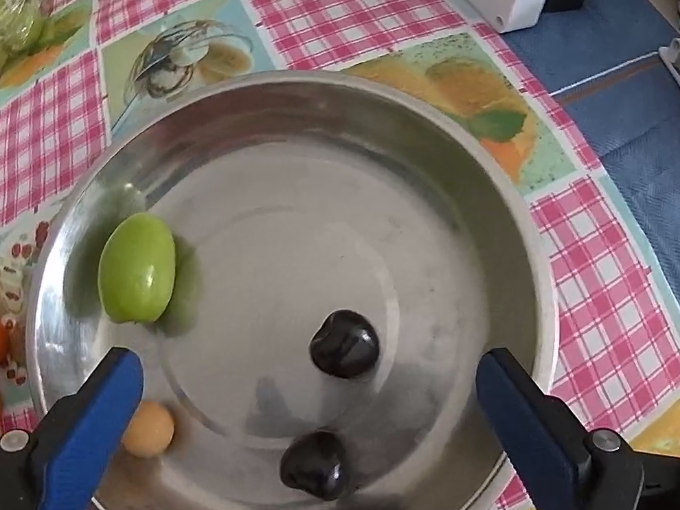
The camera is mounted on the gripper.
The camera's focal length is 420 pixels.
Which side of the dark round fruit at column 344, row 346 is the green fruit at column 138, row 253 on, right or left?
left
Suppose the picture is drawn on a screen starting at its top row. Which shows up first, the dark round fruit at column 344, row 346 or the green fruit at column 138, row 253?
the green fruit
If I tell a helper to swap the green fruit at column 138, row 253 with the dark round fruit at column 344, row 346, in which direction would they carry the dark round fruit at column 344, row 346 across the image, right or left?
left
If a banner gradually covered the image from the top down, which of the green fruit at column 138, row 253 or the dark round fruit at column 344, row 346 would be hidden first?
the green fruit
